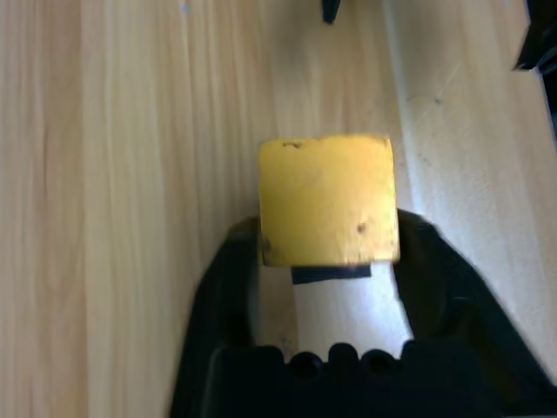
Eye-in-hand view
**In terms of distance to the camera, which is greater: the yellow block or the spot at pixel <198, 240>?**
the spot at pixel <198, 240>

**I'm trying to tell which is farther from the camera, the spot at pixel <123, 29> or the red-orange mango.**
not visible

